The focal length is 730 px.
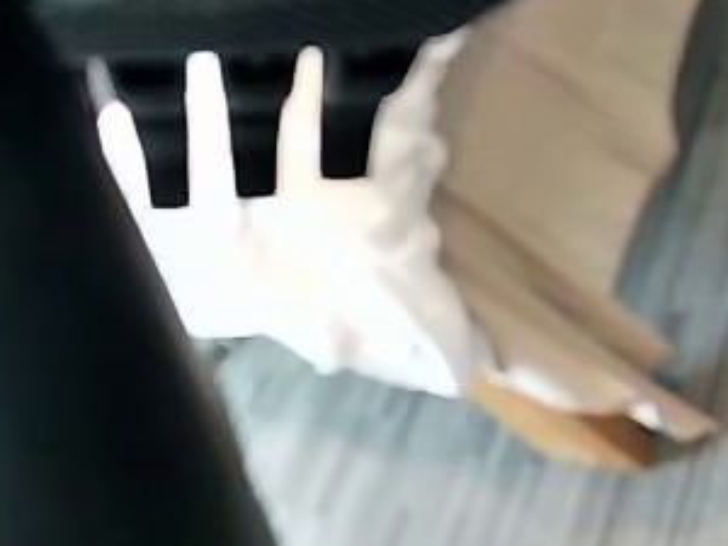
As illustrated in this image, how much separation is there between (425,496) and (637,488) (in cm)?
26.9

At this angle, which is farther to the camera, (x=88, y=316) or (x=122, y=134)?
(x=122, y=134)

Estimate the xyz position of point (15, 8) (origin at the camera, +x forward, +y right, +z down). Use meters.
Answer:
(0.053, -0.028, -0.021)

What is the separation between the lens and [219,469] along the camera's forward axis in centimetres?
6.4

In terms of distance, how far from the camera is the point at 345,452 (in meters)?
1.109

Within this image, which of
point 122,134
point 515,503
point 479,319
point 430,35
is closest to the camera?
point 430,35

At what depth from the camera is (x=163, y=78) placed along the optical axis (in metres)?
0.117

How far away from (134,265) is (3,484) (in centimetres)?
1.9

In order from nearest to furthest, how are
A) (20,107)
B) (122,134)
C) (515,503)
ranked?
(20,107), (122,134), (515,503)

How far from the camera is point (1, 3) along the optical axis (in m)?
0.052

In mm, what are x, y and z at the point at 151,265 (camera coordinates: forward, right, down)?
(61, -18, -1)

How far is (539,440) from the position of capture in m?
0.821

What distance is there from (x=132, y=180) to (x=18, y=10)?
9.2 centimetres

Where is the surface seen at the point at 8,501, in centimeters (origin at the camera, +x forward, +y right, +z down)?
(5.4, -2.7, 1.7)

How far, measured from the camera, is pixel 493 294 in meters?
0.669

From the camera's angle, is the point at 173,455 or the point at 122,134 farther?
the point at 122,134

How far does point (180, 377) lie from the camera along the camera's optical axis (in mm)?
62

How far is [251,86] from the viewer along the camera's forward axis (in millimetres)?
131

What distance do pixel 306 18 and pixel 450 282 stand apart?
1.879 feet

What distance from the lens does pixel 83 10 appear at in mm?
59

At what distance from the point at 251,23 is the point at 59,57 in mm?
19

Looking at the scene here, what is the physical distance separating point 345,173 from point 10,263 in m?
0.106

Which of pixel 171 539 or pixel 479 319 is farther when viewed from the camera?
pixel 479 319
